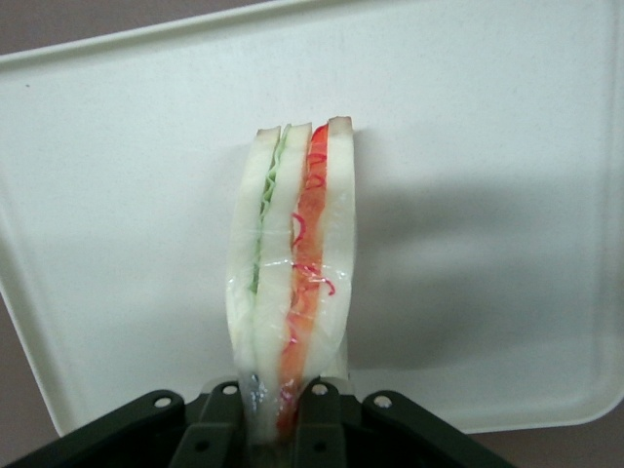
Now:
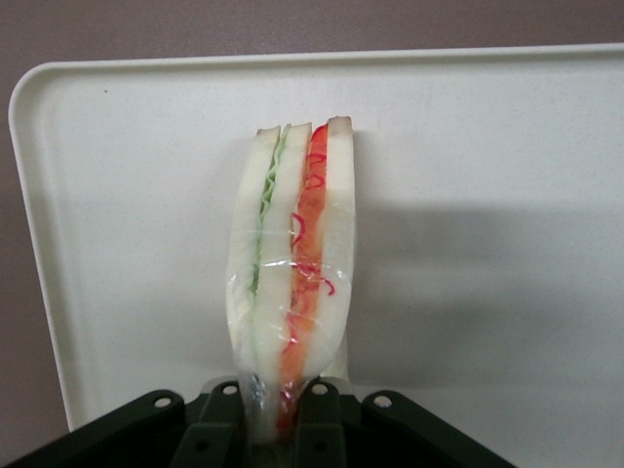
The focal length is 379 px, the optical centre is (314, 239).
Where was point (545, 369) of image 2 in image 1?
[503, 292]
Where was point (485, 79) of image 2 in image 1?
[392, 14]
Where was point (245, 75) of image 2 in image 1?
[161, 48]
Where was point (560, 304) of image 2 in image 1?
[505, 226]
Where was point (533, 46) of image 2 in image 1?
out of view
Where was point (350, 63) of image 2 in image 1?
[260, 19]
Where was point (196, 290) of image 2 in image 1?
[154, 271]
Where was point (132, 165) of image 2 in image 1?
[68, 156]
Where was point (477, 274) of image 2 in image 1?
[420, 209]
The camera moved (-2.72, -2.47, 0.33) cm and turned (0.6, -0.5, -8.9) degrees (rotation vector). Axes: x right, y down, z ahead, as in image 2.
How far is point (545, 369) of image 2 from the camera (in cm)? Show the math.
In image 1: (503, 292)
Lens distortion: small
With the camera's turn undone = (503, 292) rotated by (-0.6, 0.5, 8.9) degrees = (497, 325)
Shift in x = 497 - 545 = -48 px
Pixels from centre = 497 - 314 = 183 px
Depth = (focal length · move right - pixels from centre · move ahead) / shift = (379 · (-2.72) - 183 · 0.33) / (-48) = (-1030.88 - 60.39) / (-48) = -1091.27 / (-48) = 22.7 cm
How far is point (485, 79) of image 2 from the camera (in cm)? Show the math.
In image 1: (392, 14)
Lens distortion: small
With the camera's turn undone = (392, 14) rotated by (-0.6, 0.5, 8.9) degrees = (428, 34)
Shift in x = 428 - 485 = -57 px
Pixels from centre = 428 - 314 = 114 px
Depth = (focal length · move right - pixels from centre · move ahead) / shift = (379 · (-2.72) - 114 · 0.33) / (-57) = (-1030.88 - 37.62) / (-57) = -1068.5 / (-57) = 18.7 cm
